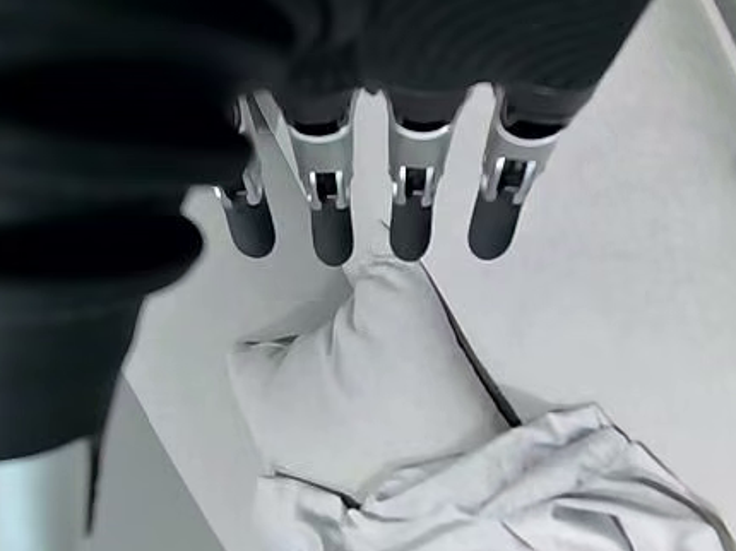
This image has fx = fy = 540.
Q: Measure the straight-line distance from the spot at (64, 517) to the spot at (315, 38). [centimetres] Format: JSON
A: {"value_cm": 7}
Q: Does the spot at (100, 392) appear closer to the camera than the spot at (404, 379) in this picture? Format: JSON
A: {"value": true}
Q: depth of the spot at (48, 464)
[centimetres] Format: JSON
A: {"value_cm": 6}
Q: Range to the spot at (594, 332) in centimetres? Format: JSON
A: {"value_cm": 48}
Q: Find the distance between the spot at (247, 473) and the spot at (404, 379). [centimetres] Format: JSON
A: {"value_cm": 28}
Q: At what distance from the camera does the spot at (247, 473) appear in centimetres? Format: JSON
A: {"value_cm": 69}
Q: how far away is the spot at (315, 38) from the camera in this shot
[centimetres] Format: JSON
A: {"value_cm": 7}
